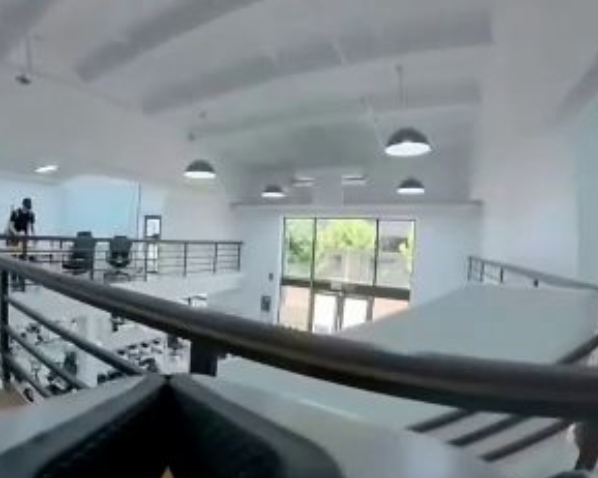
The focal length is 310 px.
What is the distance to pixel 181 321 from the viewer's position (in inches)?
27.09

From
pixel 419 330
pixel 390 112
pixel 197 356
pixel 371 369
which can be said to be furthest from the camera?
pixel 390 112

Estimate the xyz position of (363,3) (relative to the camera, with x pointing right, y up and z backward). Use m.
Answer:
(0.867, 2.464, -3.021)

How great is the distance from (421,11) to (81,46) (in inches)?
165.82

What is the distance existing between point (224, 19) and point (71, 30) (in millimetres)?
1901

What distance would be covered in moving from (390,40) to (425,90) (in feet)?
4.620

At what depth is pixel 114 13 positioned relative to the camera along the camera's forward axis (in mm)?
2543

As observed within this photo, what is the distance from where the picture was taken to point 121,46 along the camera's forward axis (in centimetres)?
318.5

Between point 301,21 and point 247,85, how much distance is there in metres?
1.317

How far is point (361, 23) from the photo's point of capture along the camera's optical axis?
11.112 feet

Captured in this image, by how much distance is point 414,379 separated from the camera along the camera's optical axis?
1.726 feet

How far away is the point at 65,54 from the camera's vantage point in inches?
118.20

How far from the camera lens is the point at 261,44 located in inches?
146.09

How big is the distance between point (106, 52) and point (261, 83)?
7.502 ft

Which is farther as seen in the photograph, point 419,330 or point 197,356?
point 419,330

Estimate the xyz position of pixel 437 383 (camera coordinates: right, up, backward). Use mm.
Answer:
(234, -229, -511)

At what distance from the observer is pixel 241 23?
3.194 m

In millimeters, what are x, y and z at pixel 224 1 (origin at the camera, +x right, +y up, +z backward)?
(-602, 2522, -2754)

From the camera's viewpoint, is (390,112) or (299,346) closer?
(299,346)

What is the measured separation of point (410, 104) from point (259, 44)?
2582mm

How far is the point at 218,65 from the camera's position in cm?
411.8

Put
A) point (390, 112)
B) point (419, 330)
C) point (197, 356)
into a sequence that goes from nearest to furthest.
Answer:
point (197, 356) < point (419, 330) < point (390, 112)
